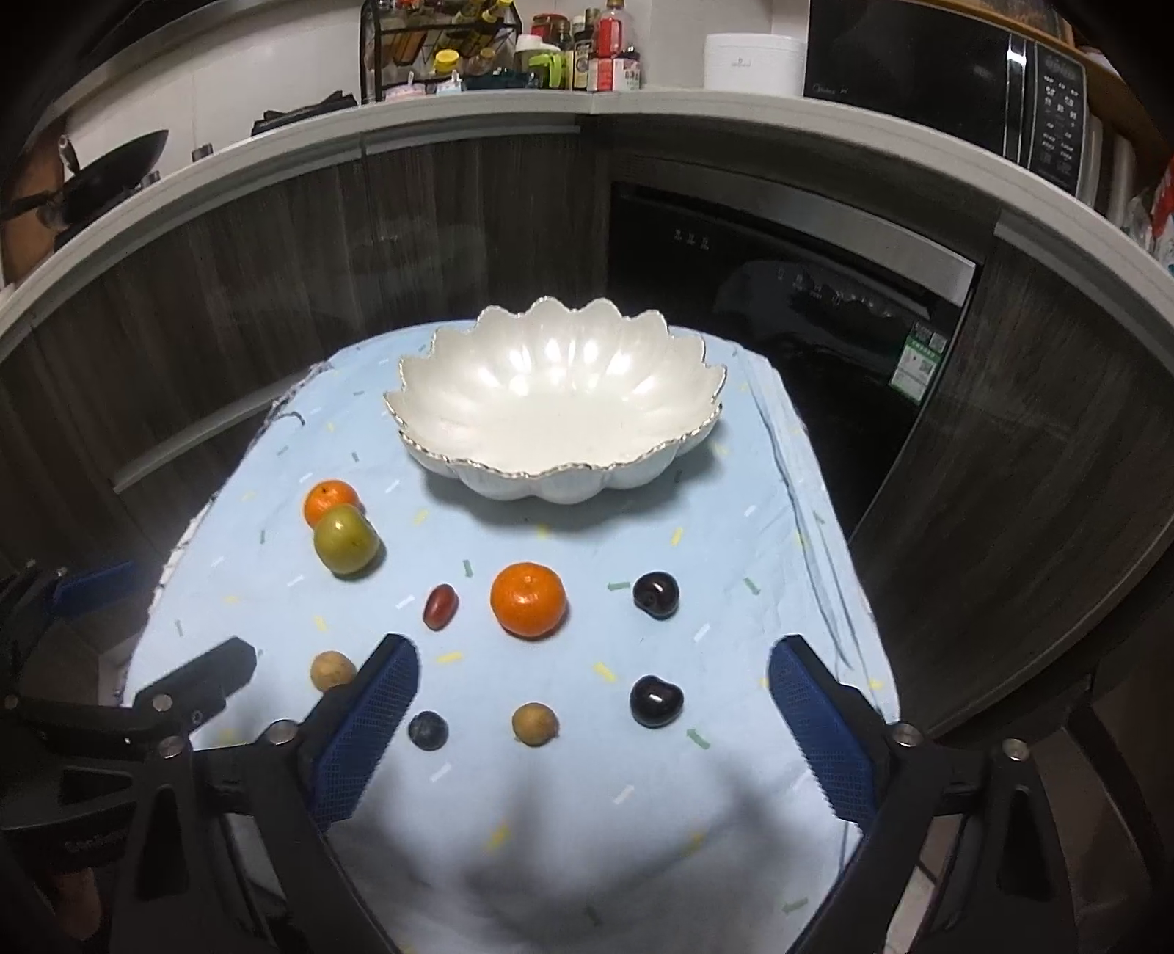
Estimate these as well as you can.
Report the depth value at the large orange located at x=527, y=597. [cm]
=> Roughly 25.2 cm
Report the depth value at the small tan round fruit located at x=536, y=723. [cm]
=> Roughly 21.3 cm
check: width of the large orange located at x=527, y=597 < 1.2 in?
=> No
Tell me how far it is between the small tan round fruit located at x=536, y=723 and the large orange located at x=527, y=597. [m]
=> Roughly 0.072 m
